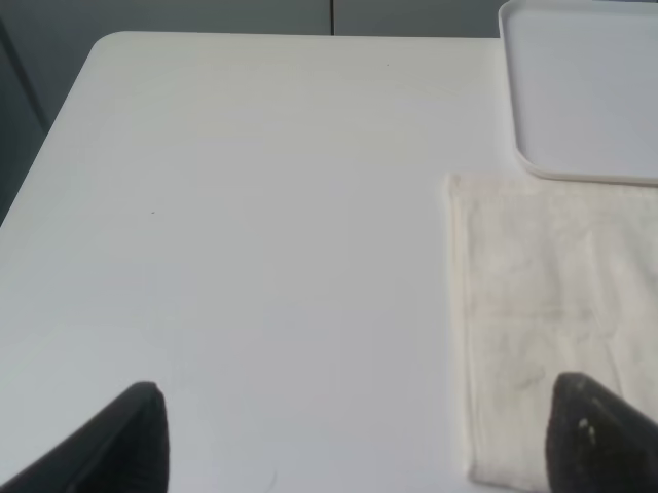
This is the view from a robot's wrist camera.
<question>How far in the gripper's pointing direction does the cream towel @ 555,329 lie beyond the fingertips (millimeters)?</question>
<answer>265 millimeters.</answer>
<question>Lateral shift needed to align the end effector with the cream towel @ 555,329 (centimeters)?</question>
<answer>Right: 14.7 centimeters.</answer>
